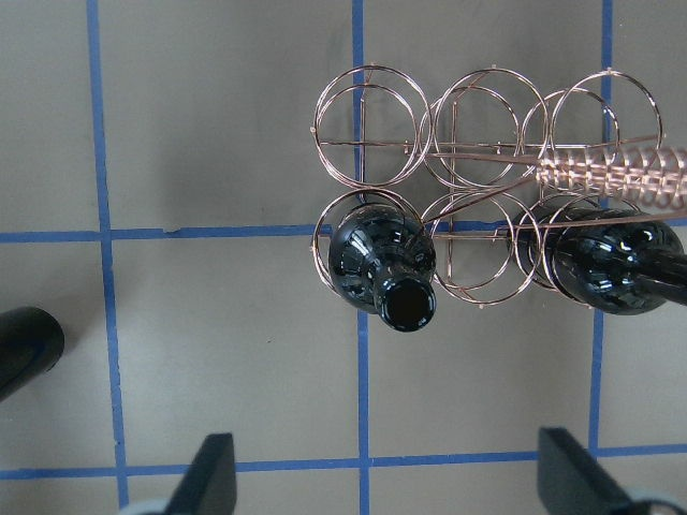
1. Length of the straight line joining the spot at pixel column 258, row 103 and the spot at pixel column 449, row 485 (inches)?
around 16.7 inches
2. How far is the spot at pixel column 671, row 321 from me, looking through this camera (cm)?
around 50.2 centimetres
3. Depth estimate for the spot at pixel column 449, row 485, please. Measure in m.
around 0.513 metres
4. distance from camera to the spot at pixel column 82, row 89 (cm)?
around 45.8 centimetres
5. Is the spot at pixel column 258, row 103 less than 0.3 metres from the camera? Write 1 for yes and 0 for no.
0
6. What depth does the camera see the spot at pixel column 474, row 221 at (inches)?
around 19.1 inches
